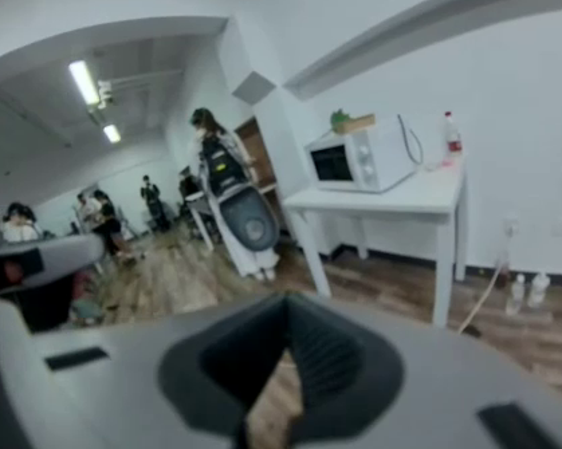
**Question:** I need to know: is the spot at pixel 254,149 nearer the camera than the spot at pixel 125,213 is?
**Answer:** yep

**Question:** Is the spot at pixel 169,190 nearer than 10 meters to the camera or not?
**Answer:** yep

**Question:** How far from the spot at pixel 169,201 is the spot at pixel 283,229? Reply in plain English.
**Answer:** Just about 5.35 meters.

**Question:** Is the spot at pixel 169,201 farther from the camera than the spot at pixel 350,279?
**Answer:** yep

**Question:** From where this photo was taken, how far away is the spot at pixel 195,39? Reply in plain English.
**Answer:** The spot at pixel 195,39 sits about 1.89 meters away.

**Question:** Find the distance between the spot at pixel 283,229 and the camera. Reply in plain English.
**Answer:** I'd estimate 2.59 meters.

